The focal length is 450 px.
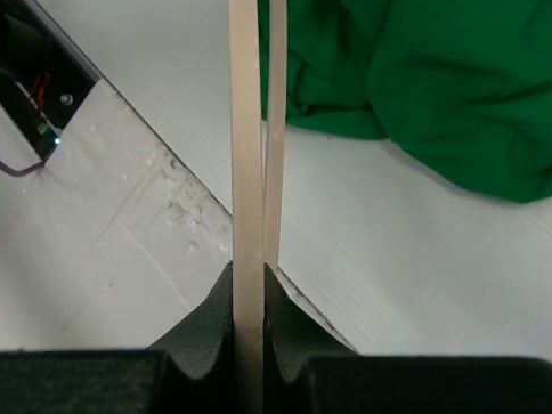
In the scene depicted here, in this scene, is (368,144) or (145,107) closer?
(368,144)

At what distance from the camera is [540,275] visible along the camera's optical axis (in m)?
0.340

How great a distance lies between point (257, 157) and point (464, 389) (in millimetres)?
73

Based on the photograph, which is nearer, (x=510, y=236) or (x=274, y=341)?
(x=274, y=341)

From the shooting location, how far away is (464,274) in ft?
1.171

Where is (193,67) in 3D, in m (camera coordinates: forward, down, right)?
(0.457, -0.143, -0.085)

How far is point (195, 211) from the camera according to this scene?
1.434ft

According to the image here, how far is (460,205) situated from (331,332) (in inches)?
5.86

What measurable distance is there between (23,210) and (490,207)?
1.632 feet

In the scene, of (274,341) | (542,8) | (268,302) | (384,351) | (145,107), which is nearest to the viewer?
(274,341)

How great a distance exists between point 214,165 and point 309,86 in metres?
0.124

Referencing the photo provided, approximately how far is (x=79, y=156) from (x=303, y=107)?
269 millimetres

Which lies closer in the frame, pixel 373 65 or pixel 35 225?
pixel 373 65

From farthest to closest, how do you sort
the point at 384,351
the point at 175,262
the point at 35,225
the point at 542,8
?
the point at 35,225 → the point at 175,262 → the point at 384,351 → the point at 542,8

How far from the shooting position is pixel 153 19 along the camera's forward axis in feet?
1.574

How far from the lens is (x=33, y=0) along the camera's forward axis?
21.47 inches

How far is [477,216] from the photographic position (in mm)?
357

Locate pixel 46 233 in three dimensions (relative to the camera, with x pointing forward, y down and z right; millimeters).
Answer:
(505, 30, -266)

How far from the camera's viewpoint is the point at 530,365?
35mm

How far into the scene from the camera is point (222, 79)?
1.456ft

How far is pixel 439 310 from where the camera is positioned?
14.22 inches

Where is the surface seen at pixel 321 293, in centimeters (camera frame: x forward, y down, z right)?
(39.4, 7.5, 3.9)

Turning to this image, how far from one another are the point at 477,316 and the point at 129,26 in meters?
0.450
